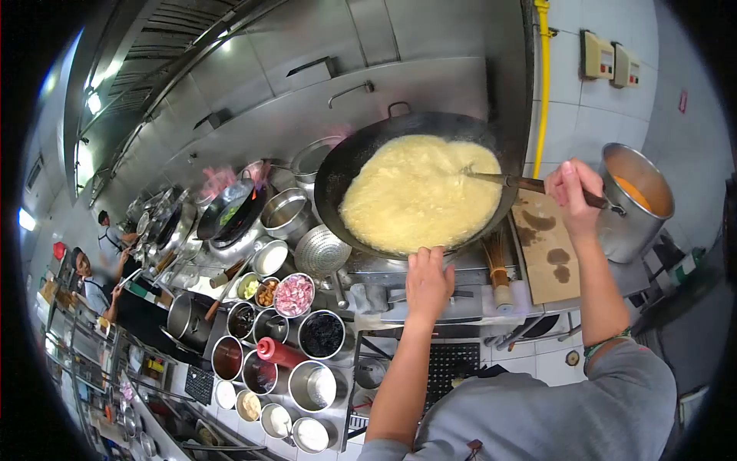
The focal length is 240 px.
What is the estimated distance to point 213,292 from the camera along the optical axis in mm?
963

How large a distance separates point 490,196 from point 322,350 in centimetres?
70.5

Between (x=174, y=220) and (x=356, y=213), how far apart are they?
6.252ft

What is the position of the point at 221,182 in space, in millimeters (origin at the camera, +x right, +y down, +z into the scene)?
(-1173, -367, 1393)

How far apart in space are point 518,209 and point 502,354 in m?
1.00

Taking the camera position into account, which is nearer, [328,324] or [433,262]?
[433,262]

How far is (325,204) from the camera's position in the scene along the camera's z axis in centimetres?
74.8

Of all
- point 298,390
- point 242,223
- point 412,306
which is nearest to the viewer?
point 412,306

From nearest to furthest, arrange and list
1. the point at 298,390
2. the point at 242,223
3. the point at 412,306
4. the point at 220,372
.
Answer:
the point at 412,306 → the point at 298,390 → the point at 220,372 → the point at 242,223

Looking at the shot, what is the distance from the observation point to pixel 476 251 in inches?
30.31

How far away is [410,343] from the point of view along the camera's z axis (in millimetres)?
377

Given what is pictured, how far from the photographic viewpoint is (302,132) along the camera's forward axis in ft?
4.03

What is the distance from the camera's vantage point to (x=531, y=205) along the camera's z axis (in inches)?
32.46

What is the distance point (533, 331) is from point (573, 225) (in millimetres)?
1328

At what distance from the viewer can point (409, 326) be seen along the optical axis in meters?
0.40

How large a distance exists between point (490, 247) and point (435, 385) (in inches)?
40.00

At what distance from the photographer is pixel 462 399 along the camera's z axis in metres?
0.33

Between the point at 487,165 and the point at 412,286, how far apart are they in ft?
1.74

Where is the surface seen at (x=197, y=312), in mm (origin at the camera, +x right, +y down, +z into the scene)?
(-1307, 558, 1213)

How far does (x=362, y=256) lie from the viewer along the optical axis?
93.3cm

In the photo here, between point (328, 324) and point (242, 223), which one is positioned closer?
point (328, 324)

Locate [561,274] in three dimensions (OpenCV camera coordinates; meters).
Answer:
(0.584, 0.134, 0.607)
